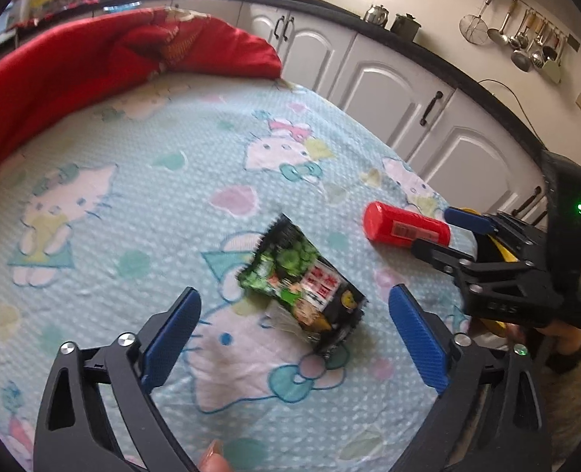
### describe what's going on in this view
A gripper with blue-padded fingers is over a table covered in a pastel cartoon-print cloth, with a shiny green and dark packet between the fingers. At the right, another black gripper is by a red object with a white label. A red cloth lies at the far left, with white cabinets and hanging kitchen utensils behind.

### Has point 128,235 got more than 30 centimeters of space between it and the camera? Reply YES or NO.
NO

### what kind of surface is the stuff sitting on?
It's on a table covered with a light blue cloth printed with pastel cartoon characters.

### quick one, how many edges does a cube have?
A cube has 12 edges.

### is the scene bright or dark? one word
Bright

